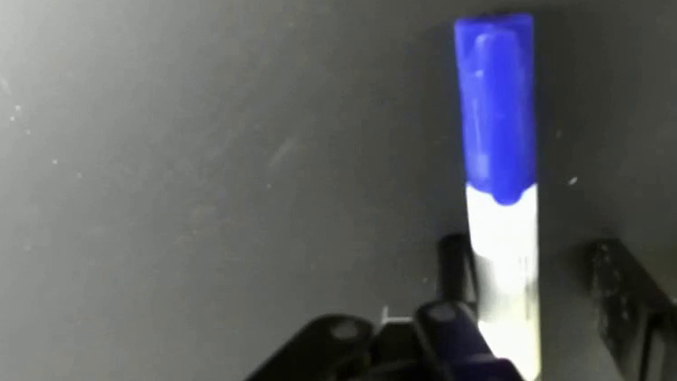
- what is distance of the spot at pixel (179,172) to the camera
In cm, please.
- 16.6 cm
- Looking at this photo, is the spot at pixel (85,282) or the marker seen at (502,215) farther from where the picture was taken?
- The spot at pixel (85,282)
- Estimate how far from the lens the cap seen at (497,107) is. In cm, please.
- 13.0 cm
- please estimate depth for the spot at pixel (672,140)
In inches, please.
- 5.8 in
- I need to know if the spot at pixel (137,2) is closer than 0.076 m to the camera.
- No
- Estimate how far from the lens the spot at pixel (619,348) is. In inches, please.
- 5.8 in
